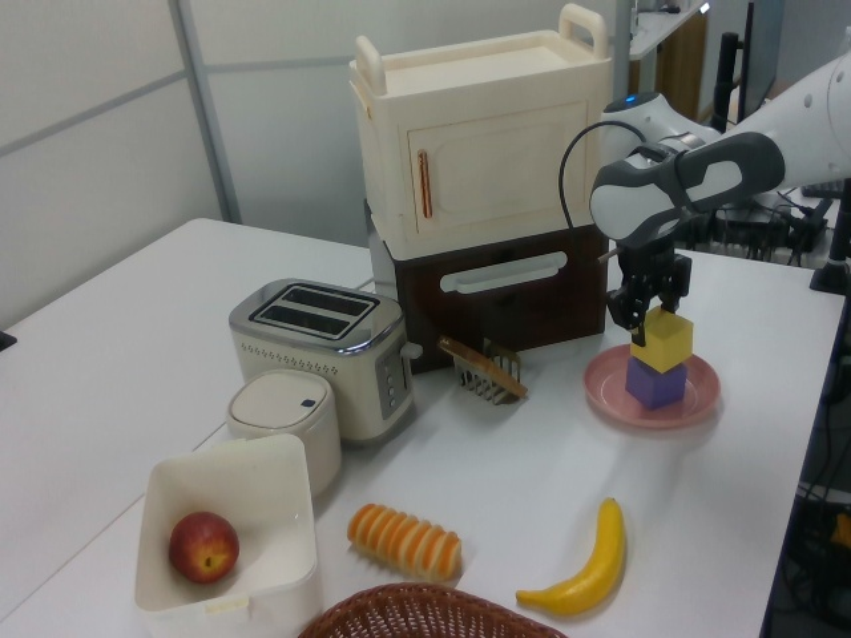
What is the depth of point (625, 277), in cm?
111.3
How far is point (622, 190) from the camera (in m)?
0.895
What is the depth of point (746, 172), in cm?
76.7
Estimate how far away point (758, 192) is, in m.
0.779
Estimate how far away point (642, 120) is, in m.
0.967
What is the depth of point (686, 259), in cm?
114.1
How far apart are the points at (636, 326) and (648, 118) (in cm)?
31.0
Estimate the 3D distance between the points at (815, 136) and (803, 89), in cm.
4.6
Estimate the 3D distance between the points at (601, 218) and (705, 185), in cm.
14.8
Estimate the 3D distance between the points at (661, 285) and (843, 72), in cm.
47.1
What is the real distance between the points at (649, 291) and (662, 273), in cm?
3.5
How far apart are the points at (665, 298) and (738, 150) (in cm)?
43.0
